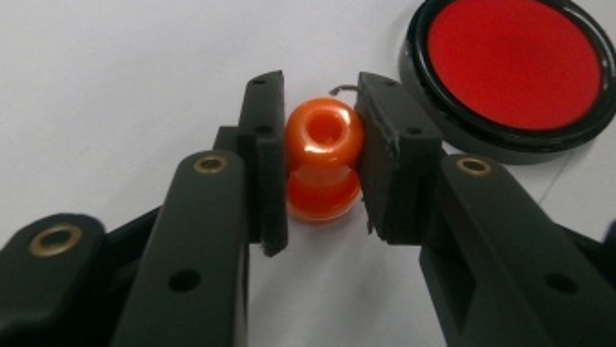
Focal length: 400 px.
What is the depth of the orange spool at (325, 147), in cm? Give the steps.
True span ≈ 3.3 cm
Opposite edges: (325, 98), (325, 221)
Span in pixels = 221 - 98 = 123 px
Depth = focal length × true span / span in pixels = 400 × 3.3 / 123 = 10.7 cm
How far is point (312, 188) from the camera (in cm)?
10.4
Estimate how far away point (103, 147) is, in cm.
12.6
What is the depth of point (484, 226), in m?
0.061
